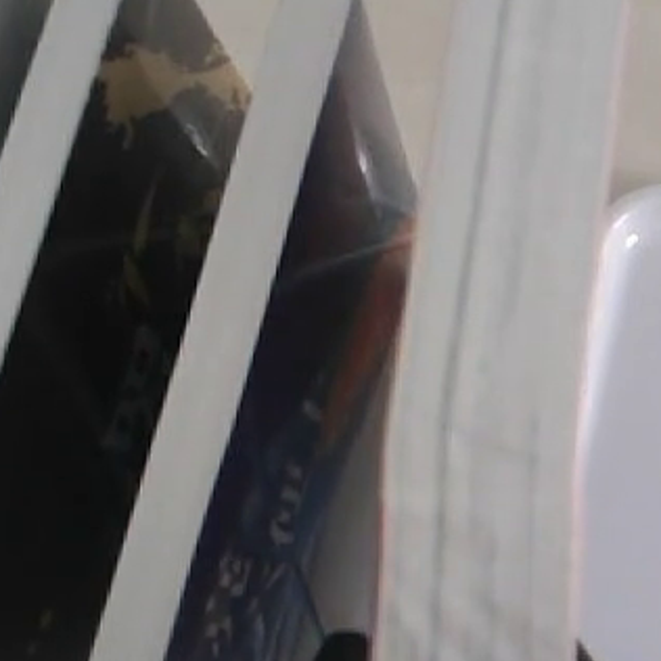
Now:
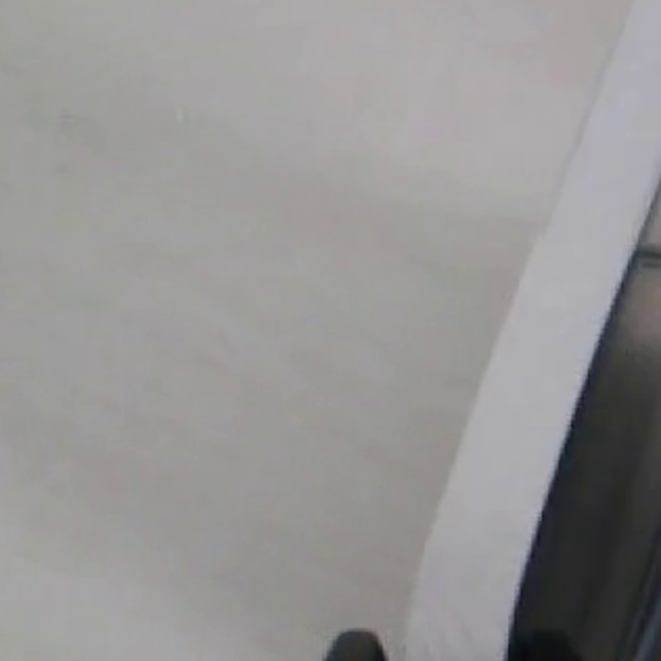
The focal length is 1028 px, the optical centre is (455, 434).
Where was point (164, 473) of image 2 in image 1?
out of view
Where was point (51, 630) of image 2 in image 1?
out of view
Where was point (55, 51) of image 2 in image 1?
out of view
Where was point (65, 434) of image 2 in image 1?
out of view
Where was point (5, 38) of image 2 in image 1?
out of view
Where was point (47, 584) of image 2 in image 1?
out of view
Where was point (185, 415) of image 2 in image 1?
out of view
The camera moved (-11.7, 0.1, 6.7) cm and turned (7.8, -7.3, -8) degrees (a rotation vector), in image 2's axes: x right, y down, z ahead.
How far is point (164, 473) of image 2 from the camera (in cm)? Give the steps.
Match in image 1: out of view, so can't triangulate
Depth ≈ 34.4 cm
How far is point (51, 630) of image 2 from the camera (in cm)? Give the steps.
Match in image 1: out of view, so can't triangulate
Depth ≈ 33.0 cm
